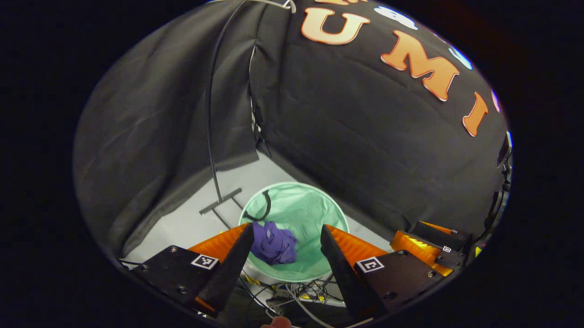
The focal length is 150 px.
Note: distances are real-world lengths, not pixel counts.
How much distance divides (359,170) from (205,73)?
2.949ft

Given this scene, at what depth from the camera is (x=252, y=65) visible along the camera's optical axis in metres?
0.59

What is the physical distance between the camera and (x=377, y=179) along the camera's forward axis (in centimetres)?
64.9

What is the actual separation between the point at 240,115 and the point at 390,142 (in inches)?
29.68

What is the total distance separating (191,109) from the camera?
500mm

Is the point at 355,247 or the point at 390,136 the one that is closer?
the point at 355,247

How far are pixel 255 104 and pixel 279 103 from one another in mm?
141

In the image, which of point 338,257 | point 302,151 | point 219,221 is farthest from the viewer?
point 302,151

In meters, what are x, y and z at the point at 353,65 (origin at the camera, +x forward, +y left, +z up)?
(0.428, -0.250, 0.456)

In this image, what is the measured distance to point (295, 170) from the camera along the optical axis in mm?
887

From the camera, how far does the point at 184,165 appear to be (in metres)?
0.63

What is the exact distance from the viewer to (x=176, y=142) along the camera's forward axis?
0.53 meters

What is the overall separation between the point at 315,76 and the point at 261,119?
0.42 metres

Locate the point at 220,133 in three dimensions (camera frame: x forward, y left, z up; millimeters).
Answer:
(706, 380, 184)

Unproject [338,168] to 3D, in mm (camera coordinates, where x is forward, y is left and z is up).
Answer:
(743, -244, -28)

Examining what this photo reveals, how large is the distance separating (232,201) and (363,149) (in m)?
0.72

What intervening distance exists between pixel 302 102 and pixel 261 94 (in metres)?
0.24

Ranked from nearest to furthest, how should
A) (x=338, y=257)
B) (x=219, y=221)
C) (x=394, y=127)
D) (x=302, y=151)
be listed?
(x=338, y=257) → (x=394, y=127) → (x=219, y=221) → (x=302, y=151)

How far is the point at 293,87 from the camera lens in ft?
2.06

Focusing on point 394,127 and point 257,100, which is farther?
point 257,100

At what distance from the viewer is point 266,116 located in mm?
795

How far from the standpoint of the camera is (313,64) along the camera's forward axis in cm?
50.8
